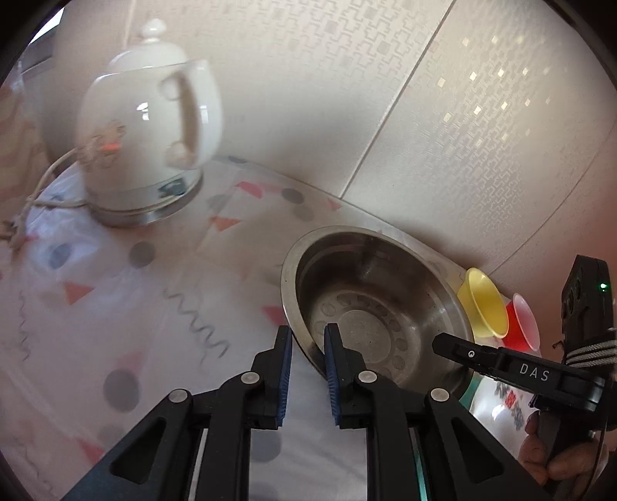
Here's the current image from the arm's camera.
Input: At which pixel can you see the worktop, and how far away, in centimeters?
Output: (162,308), 15.9 cm
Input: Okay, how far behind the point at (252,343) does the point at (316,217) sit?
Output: 11.7 cm
